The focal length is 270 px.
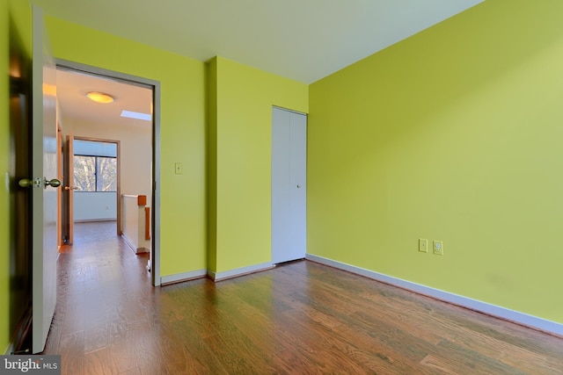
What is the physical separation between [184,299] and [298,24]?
256 centimetres

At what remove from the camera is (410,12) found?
2143 millimetres

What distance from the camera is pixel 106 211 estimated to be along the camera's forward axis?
8047mm

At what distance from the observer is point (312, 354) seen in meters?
1.53

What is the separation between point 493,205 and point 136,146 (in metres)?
6.27

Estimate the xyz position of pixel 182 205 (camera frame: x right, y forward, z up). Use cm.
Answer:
(-104, 279, -19)

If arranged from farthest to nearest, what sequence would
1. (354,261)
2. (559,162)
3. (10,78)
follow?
1. (354,261)
2. (559,162)
3. (10,78)

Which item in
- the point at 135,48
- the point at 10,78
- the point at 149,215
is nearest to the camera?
the point at 10,78

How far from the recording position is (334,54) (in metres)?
2.80

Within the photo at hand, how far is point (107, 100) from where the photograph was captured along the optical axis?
3955mm

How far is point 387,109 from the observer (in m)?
2.68

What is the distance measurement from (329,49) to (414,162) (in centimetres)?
140

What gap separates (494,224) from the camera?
6.62ft

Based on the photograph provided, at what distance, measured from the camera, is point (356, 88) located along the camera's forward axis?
2.97 meters

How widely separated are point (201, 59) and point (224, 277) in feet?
7.76

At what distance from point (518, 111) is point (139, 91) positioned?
416 cm

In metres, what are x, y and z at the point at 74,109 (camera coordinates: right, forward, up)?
(-3.61, 4.65, 1.36)

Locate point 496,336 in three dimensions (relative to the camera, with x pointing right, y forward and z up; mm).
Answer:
(1392, 1726, -968)

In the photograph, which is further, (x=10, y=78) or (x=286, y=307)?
(x=286, y=307)

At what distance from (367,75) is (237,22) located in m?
1.44

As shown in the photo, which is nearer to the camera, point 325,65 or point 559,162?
point 559,162

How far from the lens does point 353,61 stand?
2949mm

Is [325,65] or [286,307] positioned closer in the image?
[286,307]
